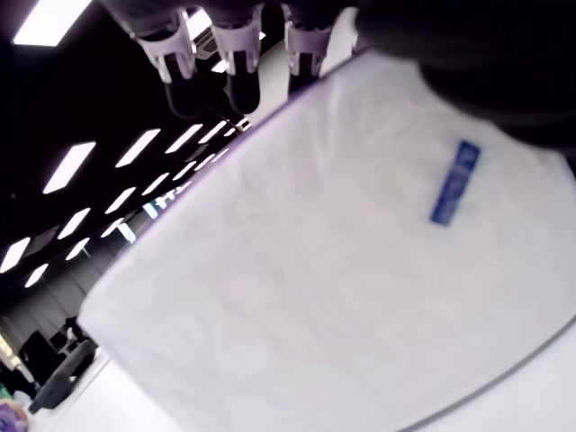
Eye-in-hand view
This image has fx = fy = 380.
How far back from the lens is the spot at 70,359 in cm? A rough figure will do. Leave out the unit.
51

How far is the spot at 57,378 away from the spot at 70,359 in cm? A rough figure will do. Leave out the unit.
8

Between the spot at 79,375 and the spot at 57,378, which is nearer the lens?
spot at 57,378

